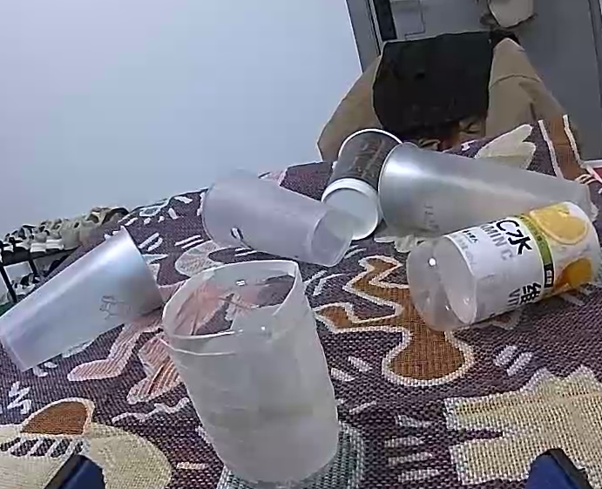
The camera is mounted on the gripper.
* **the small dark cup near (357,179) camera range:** 537 mm
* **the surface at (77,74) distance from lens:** 1956 mm
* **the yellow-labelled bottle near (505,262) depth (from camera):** 329 mm
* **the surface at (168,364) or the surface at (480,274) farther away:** the surface at (168,364)
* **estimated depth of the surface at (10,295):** 2196 mm
